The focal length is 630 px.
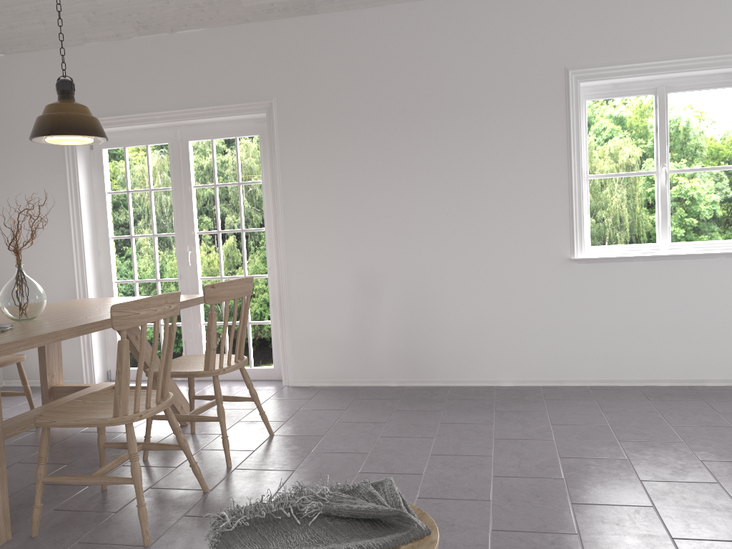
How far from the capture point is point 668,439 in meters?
3.13

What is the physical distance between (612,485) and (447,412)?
1.29m

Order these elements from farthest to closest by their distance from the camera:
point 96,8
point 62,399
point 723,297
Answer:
point 96,8 > point 723,297 > point 62,399

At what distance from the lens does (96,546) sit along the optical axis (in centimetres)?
233

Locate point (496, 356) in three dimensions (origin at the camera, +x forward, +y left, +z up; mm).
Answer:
(4353, -896, -562)

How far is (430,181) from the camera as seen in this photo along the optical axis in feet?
14.3

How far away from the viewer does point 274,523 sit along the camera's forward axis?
1361 millimetres

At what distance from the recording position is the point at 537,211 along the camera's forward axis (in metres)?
4.22

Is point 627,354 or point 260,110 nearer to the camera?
point 627,354

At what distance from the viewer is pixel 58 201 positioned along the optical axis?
4967 millimetres

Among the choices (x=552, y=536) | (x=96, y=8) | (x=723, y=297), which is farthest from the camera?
(x=96, y=8)

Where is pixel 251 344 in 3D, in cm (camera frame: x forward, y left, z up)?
(495, 89, -54)

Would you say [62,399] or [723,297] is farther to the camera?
[723,297]

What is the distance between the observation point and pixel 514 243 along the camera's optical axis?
168 inches

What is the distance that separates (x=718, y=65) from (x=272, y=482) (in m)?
3.62

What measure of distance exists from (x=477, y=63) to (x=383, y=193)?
1064 millimetres

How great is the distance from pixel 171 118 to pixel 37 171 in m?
1.20

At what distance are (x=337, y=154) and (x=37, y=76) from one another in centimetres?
249

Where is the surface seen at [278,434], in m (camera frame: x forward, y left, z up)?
(3.55, 0.49, -0.89)

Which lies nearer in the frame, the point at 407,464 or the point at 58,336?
the point at 58,336

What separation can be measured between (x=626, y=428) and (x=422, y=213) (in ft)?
6.21

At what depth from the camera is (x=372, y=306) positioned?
451cm

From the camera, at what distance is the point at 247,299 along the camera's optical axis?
132 inches
